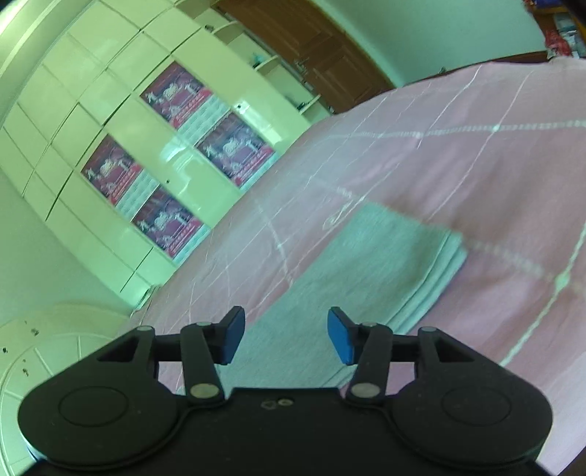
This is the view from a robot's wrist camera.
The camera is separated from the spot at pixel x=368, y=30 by 1.96 m.
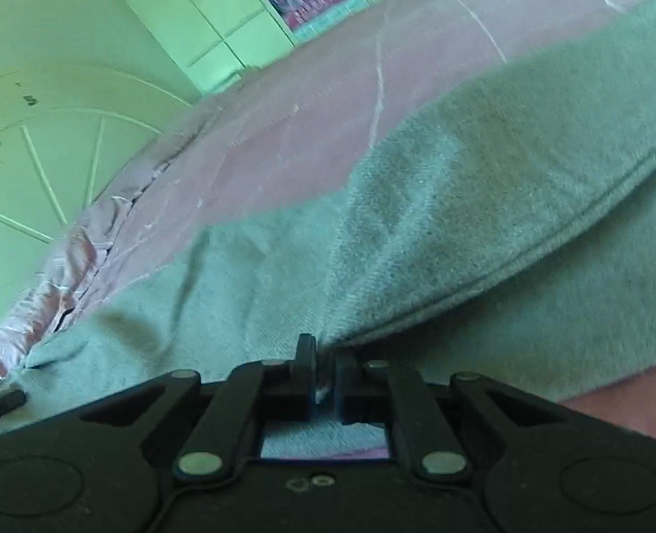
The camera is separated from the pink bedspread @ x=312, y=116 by 0.56 m.
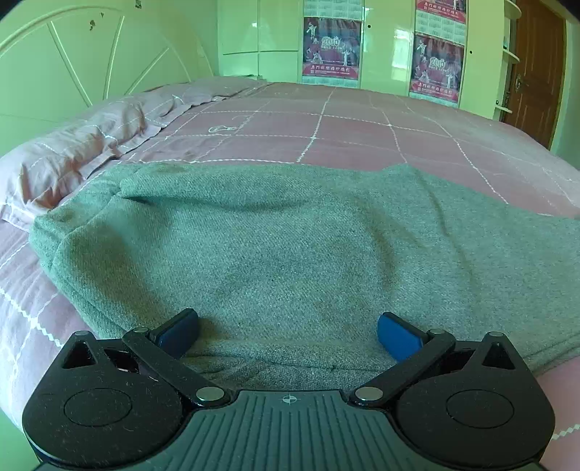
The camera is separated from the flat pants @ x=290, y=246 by 0.18 m.
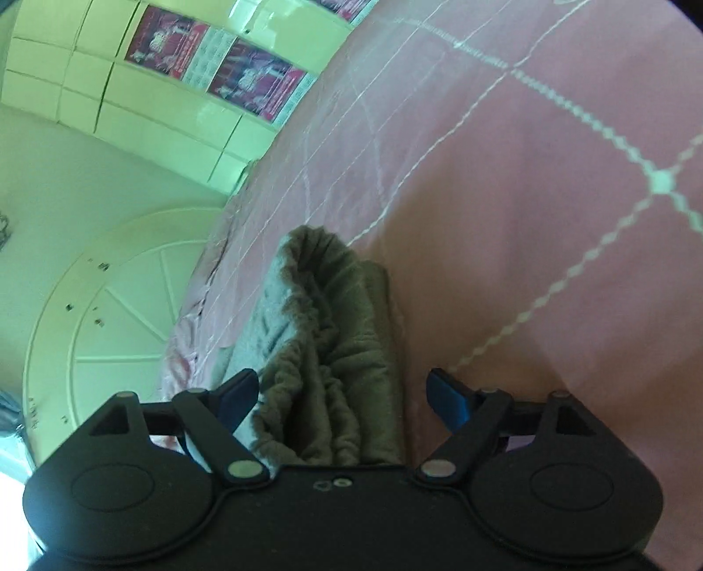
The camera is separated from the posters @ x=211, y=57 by 1.34 m.
